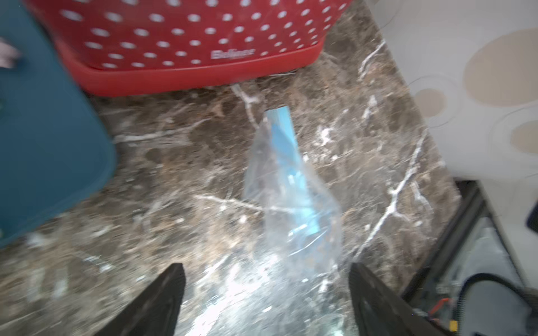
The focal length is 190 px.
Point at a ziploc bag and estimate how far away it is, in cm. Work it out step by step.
Position in the image: (318, 212)
Edges: (255, 133), (328, 271)
Size in pixels = √((328 − 255)² + (271 − 133)²) = 156 px
Actual size ≈ 19.9 cm
Distance from the camera = focal length × actual size / size in pixels = 190 × 19.9 / 156 = 24.2 cm
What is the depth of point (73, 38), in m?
0.123
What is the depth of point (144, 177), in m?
0.195
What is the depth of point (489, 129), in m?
0.334
